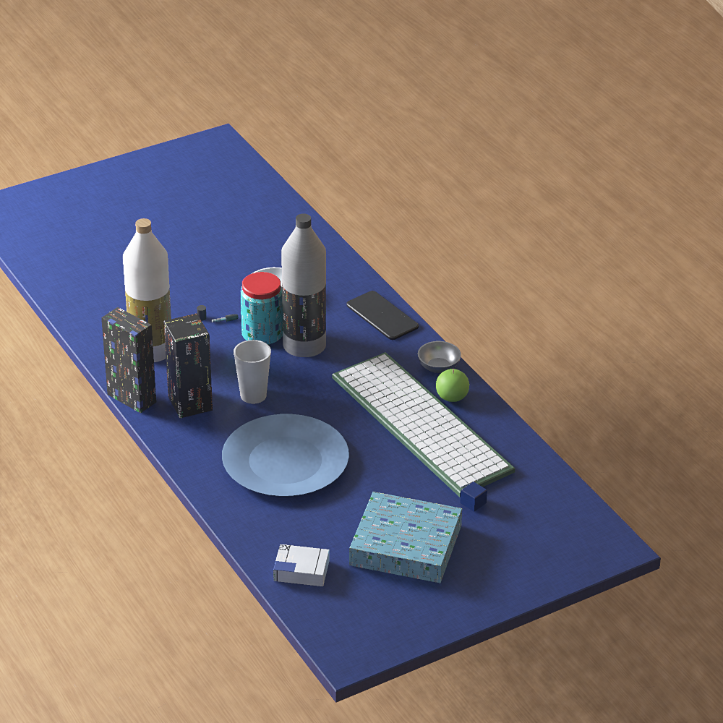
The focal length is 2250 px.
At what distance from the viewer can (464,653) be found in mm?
5042

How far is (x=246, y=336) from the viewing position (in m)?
4.59

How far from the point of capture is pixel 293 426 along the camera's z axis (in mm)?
4375

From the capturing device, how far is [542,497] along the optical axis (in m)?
4.23

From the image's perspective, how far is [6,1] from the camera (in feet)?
24.24

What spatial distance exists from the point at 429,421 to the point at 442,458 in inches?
4.39

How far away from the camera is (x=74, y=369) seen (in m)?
5.84

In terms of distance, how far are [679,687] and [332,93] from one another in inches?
103.63

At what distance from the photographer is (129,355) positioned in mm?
4347

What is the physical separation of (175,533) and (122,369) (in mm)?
1039

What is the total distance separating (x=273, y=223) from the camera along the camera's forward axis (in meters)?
4.95

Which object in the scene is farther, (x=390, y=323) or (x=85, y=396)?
(x=85, y=396)

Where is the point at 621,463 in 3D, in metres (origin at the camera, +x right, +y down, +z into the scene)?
(0.642, 0.253, 5.562)

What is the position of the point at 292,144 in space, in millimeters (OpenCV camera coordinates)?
(-206, -647, 6711)

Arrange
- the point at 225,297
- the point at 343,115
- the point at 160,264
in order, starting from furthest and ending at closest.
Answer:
the point at 343,115, the point at 225,297, the point at 160,264

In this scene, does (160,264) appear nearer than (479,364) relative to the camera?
Yes

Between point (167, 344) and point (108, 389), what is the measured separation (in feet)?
0.58

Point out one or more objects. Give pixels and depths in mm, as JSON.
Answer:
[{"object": "block", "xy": [473, 496], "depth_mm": 4180}, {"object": "box", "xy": [301, 565], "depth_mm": 4039}]
